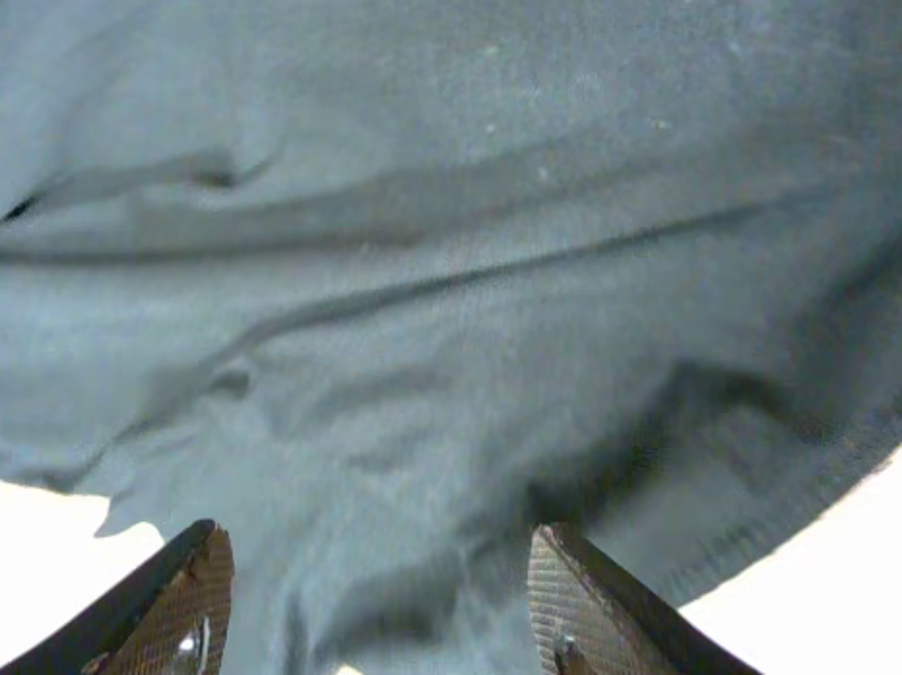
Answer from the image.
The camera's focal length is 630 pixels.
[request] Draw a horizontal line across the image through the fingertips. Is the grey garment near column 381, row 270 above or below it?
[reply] Above.
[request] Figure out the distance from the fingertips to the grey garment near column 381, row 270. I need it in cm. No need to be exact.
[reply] 13 centimetres.
